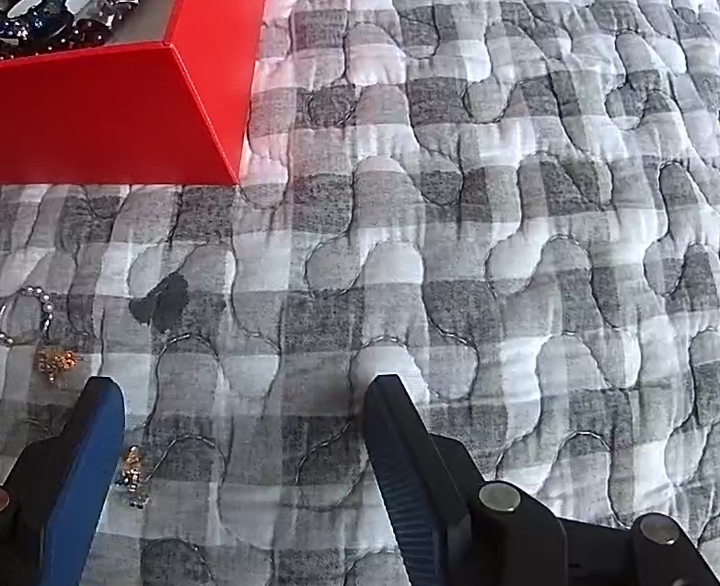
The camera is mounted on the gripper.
depth from camera for the quilted bed at (540,84)
Answer in a sentence.
It's about 6.3 inches away.

How far is the surface at (644,225) located from the quilted bed at (540,84)? Tell me briefly.
About 2.1 inches apart.

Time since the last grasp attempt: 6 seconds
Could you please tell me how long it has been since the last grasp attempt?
6 seconds

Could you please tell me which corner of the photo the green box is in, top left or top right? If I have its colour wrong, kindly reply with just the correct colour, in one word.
Red

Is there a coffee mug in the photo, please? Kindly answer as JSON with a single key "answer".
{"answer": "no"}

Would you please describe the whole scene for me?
A gripper with two dark fingers reaches over a quilted surface with a grey and white checked pattern. Several small pieces of what looks like jewellery lie on the left, along with a dark, irregularly shaped patch. Part of a box holding dark, shiny beaded items is visible in the upper left corner.

